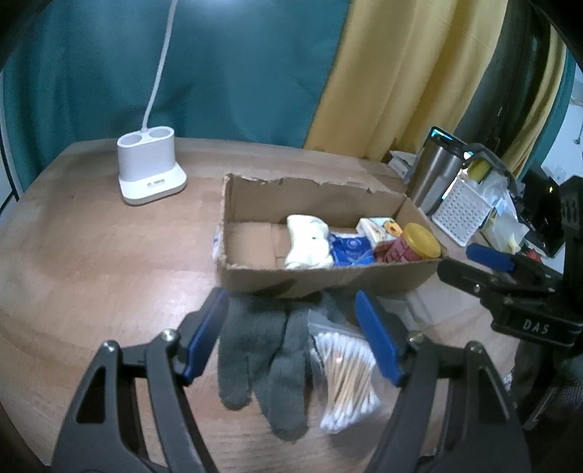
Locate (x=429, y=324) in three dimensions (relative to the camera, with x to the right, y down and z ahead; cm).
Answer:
(17.5, 11.3, 22.6)

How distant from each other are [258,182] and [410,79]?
48.5 cm

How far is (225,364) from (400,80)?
594 millimetres

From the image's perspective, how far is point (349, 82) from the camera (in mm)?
373

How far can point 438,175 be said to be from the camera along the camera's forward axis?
1.156 ft

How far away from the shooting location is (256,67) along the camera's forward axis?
33.0 cm

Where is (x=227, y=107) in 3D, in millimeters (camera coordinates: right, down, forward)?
(-129, -258, 386)

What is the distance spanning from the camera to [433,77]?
1.298 ft

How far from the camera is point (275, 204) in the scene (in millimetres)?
262

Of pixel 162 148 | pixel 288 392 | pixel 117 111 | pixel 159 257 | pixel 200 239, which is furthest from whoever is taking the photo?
pixel 117 111

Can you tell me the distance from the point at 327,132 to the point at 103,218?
1.546 feet

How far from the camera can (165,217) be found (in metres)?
0.249

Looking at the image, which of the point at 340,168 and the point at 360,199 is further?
the point at 340,168

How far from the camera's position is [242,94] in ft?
1.211

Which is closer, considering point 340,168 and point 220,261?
point 220,261

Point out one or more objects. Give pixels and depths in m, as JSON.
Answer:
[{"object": "grey glove", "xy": [255, 349], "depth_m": 0.151}]

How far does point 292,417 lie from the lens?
0.415ft

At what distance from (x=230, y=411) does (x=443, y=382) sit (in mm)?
230
